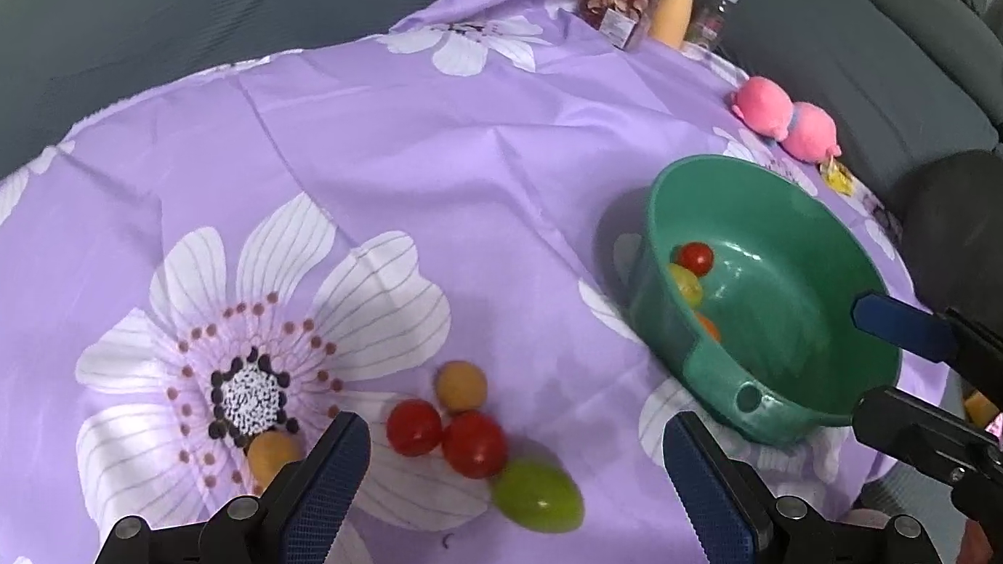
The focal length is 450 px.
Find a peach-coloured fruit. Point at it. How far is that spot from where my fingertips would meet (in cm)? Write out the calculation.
Where the fingertips would meet: at (520, 412), depth: about 13.1 cm
Peach-coloured fruit: at (459, 386), depth: about 21.4 cm
Forward = object depth - fingertip depth = 21.4 - 13.1 = 8.3 cm
Right of the fingertips: about -3.0 cm
Down from the fingertips: about 0.9 cm
Straight-line distance = sqrt(forward^2 + right^2 + down^2) = sqrt(8.3^2 + (-3.0)^2 + 0.9^2) = 8.9 cm
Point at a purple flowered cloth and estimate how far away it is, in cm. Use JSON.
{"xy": [494, 177], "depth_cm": 32.3}
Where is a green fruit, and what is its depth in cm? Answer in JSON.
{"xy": [538, 497], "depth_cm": 18.1}
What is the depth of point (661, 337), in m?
0.227
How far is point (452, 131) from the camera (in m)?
0.336
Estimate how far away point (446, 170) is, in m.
0.315
